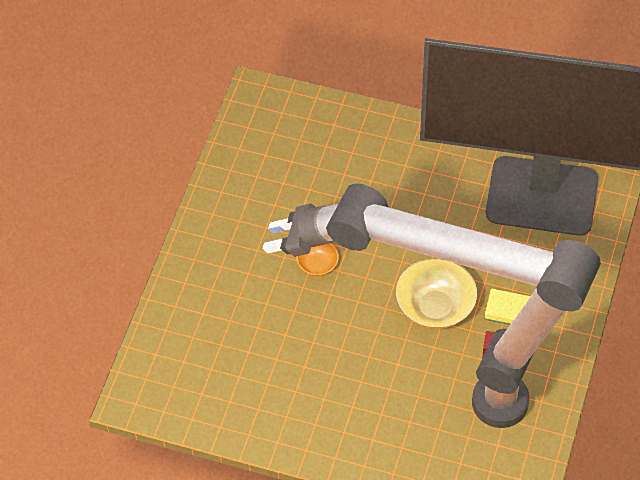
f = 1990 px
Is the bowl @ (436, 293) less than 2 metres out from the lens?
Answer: no
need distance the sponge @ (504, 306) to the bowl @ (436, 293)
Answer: 0.14 metres
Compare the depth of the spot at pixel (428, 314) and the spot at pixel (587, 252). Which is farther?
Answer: the spot at pixel (428, 314)
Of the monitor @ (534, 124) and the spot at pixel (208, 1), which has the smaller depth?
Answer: the monitor @ (534, 124)
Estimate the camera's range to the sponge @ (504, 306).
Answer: 3.95 metres
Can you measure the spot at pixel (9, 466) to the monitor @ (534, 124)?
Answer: 1.65 metres
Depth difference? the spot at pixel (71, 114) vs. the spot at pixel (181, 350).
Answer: 1.43 metres
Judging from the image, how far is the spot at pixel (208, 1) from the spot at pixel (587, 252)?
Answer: 2.43 metres
